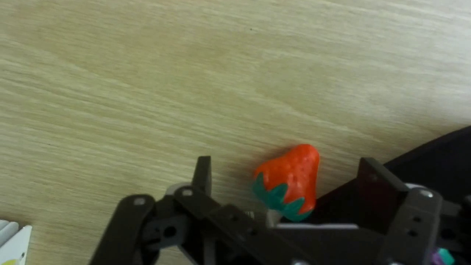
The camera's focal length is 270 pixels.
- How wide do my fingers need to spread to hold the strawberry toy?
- My estimate is 39 mm.
